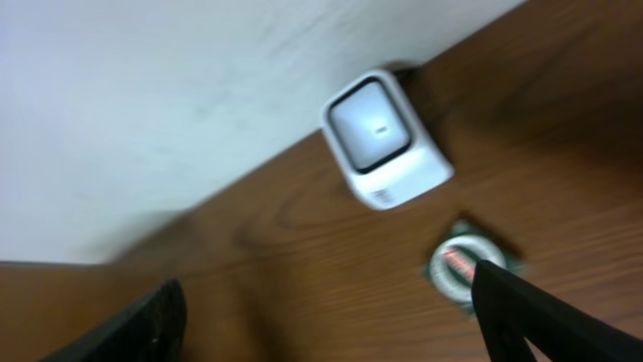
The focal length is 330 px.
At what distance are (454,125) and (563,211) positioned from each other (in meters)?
0.130

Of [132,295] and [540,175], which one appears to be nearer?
[540,175]

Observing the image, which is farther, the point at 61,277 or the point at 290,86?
the point at 61,277

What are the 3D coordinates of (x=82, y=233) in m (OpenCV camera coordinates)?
(-0.452, 0.104, 0.619)

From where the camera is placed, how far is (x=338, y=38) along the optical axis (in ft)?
1.075

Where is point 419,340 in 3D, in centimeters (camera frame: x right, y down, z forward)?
(9.8, 15.6, 31.4)

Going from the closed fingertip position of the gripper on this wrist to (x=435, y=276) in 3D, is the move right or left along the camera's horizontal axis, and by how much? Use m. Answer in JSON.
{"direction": "right", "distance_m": 0.116}

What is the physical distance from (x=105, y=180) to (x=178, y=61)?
26.4cm

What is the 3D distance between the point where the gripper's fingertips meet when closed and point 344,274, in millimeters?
297

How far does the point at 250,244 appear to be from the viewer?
1.580ft

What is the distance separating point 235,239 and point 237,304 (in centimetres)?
9.4

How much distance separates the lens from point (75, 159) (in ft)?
1.374

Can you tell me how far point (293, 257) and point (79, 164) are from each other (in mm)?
311

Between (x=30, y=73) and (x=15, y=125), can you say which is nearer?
(x=30, y=73)

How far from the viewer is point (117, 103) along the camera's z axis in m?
0.347

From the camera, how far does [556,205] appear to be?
0.922 feet

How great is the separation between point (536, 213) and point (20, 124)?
52.4cm

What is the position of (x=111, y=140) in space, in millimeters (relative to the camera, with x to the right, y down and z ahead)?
(-257, -49, 400)

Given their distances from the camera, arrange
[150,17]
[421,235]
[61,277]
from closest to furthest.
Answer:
[150,17] → [421,235] → [61,277]

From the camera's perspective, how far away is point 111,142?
0.402 m

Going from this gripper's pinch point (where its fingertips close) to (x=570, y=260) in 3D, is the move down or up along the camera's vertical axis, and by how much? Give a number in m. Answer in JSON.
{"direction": "down", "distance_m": 0.032}

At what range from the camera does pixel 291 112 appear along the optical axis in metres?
0.419

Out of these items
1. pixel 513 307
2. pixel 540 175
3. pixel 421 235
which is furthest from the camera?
pixel 421 235

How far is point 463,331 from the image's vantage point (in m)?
0.294

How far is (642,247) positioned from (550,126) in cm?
11.9

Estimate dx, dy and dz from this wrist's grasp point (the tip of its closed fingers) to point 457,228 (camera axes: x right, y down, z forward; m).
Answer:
(0.138, 0.014, 0.227)

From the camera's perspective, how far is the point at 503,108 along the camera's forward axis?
327 mm
